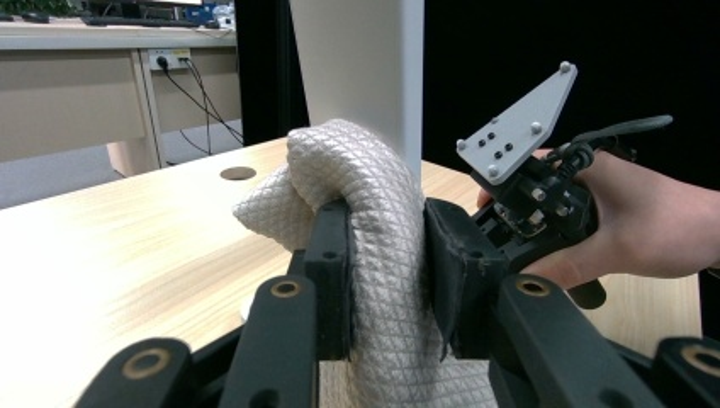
Report the depth value at the white quilted cloth at (365, 196). (in cm) Number only.
Answer: 9.5
From the camera, how far is the spot at pixel (38, 170) in cm? Number only.
Answer: 193.9
is the spot at pixel (513, 51) further away than 200 cm from cam
Answer: no
What is the distance between the camera and the spot at pixel (581, 196) in cm? Number only.
Answer: 21.8
